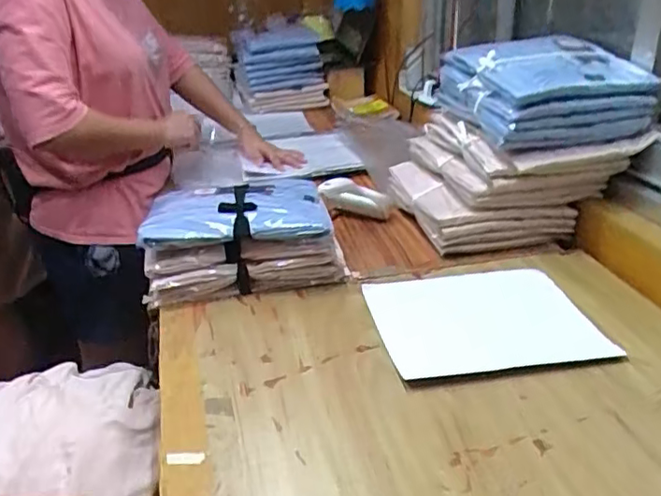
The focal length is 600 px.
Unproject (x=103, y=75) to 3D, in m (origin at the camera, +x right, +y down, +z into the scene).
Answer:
(-0.419, -0.318, 1.085)

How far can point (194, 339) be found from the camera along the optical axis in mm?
711

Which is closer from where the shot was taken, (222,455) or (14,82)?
(222,455)

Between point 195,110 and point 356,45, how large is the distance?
0.645 meters

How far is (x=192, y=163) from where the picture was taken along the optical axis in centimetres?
125.1

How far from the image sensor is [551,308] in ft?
2.738

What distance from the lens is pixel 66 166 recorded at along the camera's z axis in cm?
102.7

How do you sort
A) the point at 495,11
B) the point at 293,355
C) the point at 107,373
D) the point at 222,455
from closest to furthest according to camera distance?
the point at 222,455 < the point at 293,355 < the point at 107,373 < the point at 495,11

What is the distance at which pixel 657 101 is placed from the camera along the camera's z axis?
2.821 ft

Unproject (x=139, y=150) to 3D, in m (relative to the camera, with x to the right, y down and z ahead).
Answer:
(-0.371, -0.190, 1.150)

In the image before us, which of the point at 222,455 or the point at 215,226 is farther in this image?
the point at 215,226

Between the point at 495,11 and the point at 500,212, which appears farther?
the point at 495,11

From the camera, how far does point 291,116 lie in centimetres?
167.0

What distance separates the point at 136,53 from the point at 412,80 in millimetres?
787

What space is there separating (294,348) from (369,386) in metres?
0.104

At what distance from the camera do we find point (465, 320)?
0.870 metres

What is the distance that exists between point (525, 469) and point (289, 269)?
1.260 feet

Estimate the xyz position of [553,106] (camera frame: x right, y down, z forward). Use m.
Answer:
(0.299, -0.191, 0.821)

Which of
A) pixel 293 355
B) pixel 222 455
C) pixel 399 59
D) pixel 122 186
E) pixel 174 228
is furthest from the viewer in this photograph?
pixel 399 59

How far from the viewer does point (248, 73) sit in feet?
5.495

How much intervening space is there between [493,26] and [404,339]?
2.530 feet

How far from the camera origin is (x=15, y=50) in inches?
34.93

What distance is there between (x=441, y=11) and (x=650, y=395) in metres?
1.117
